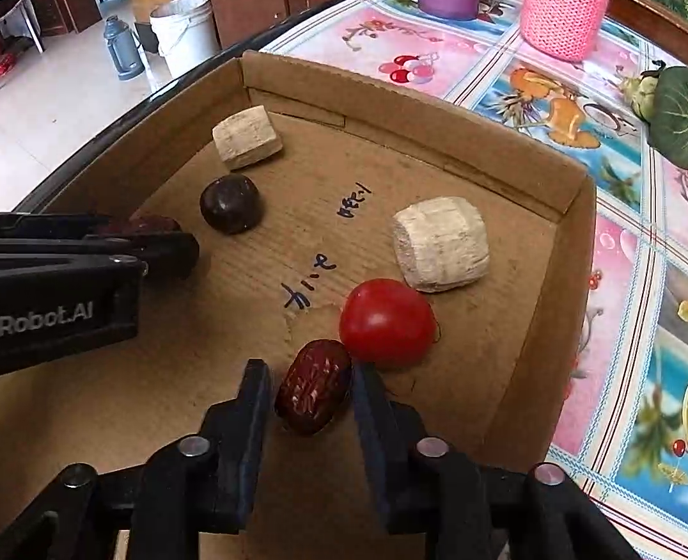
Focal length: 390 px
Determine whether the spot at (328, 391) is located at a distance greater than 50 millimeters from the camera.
Yep
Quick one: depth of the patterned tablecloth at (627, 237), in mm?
175 millimeters
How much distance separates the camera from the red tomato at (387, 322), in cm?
12.2 centimeters
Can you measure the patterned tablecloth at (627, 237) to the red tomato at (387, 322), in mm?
158 millimeters
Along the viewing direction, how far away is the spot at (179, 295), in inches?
6.1 inches
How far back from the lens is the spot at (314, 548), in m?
0.107 meters
